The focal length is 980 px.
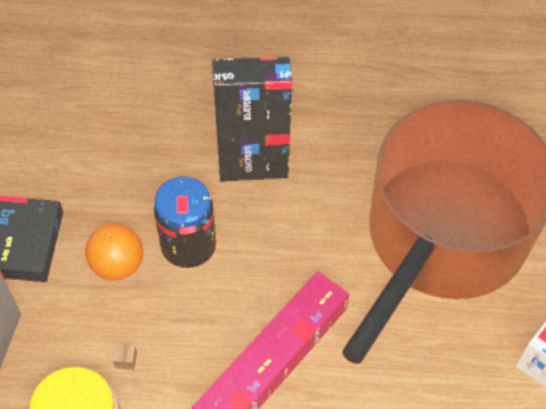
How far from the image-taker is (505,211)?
46.05 inches

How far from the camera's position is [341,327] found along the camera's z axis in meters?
1.089

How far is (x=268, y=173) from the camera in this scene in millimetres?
1184

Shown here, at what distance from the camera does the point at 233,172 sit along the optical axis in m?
1.177

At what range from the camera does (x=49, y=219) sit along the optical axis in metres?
1.132

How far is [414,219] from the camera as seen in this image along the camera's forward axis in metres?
1.162

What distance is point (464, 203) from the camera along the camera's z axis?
1.175m

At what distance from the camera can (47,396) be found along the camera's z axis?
3.063 feet
